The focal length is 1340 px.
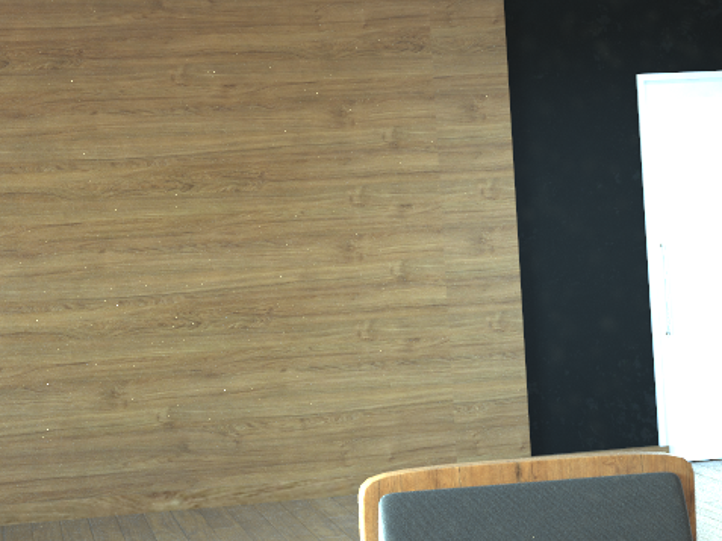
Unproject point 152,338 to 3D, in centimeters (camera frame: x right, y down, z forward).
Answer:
(-108, 35, 688)

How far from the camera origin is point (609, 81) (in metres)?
7.63

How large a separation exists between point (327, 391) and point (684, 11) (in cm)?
295

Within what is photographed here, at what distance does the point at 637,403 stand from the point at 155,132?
307 cm

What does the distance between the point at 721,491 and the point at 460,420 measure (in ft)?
4.36

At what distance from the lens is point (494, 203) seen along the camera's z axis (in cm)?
736

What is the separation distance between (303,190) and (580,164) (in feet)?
5.25

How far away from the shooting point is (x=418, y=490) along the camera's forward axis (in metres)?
1.56

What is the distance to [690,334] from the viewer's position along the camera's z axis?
7.80 m

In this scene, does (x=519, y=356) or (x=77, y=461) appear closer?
(x=77, y=461)

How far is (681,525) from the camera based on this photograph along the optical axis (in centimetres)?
161

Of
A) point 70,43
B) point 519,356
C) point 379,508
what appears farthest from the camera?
point 519,356

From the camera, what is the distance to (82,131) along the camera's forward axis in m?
6.77

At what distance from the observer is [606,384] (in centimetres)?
765

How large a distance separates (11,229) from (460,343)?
2.46 metres

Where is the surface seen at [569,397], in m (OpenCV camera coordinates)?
(1.13, 0.69, 7.59)

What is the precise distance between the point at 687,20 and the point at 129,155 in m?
3.25

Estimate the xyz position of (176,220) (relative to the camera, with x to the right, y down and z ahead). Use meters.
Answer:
(-0.96, -0.26, 6.90)

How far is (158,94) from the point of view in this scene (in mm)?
6869

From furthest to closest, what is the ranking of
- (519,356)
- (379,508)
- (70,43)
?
(519,356) > (70,43) > (379,508)

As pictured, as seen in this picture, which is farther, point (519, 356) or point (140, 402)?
point (519, 356)

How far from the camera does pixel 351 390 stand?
7.16 meters

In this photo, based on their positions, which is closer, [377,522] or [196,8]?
[377,522]
